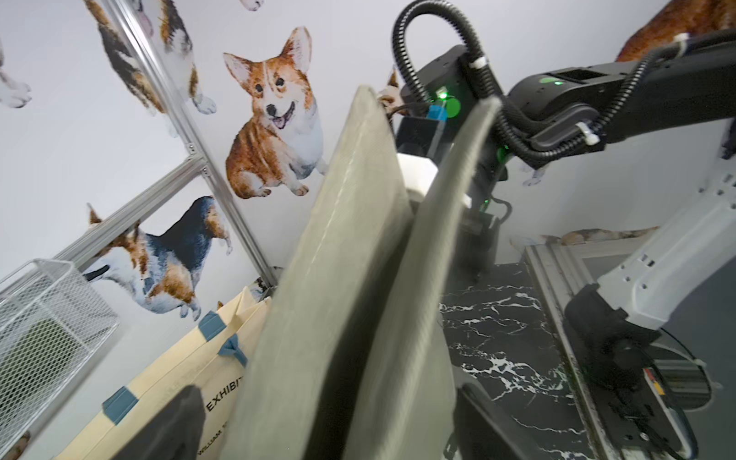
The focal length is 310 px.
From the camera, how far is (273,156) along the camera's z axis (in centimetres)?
75.3

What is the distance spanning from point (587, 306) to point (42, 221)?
83.4cm

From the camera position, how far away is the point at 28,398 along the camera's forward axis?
31.7 centimetres

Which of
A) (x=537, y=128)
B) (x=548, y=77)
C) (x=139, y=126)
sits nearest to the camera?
(x=537, y=128)

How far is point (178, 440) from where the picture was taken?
7.1cm

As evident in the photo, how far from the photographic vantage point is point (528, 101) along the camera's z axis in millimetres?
324

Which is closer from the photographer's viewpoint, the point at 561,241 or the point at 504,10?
the point at 504,10

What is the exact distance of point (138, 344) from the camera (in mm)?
556

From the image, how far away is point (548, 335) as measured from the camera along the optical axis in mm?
605

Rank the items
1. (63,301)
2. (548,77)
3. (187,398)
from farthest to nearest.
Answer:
(63,301) > (548,77) > (187,398)

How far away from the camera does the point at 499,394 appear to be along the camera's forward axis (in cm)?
54.4

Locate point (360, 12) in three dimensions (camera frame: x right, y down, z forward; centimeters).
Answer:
(-1.8, -38.0, 57.2)

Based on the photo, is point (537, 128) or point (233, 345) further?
point (233, 345)

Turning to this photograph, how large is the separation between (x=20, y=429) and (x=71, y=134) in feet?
1.457

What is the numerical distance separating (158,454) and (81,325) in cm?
47.5

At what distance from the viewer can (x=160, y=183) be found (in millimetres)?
625

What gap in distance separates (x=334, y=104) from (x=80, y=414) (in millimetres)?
706

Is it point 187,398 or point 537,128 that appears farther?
point 537,128

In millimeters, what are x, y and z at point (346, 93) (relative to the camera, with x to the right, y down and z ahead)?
(-49, -273, 653)

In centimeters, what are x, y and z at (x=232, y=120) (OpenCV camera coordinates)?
(-33.4, -25.2, 71.5)

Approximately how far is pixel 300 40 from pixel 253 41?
0.104 metres

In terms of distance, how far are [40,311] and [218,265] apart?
443 millimetres

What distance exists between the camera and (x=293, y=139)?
0.723 m
